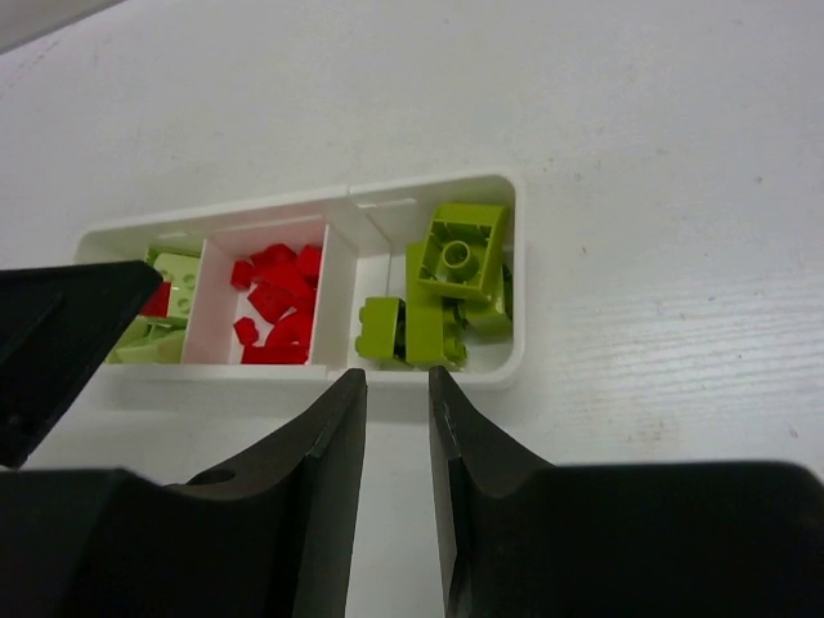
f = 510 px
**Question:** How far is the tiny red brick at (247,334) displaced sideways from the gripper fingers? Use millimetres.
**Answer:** The side-to-side move that centers the gripper on the tiny red brick at (247,334) is 99 mm left.

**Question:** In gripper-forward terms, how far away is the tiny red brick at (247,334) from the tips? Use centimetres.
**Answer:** In the pointing direction, the distance still to close between the jaws and the tiny red brick at (247,334) is 11.4 cm.

